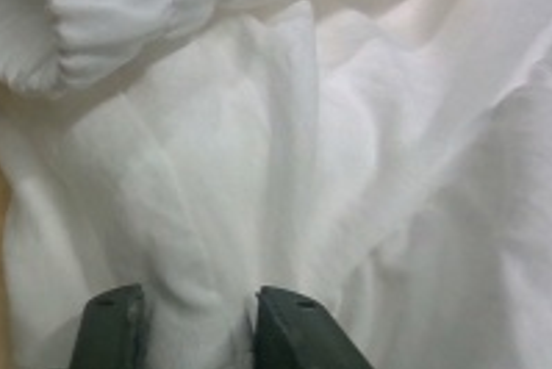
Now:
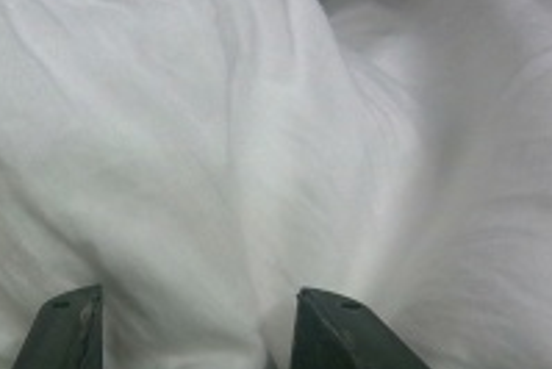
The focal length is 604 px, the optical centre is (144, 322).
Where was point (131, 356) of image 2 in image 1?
hidden
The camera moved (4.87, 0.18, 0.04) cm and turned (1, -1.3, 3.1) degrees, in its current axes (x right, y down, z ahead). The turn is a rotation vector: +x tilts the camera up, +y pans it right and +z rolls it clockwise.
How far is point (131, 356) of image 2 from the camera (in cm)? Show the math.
Match in image 1: hidden, so can't triangulate
Depth: about 10.2 cm
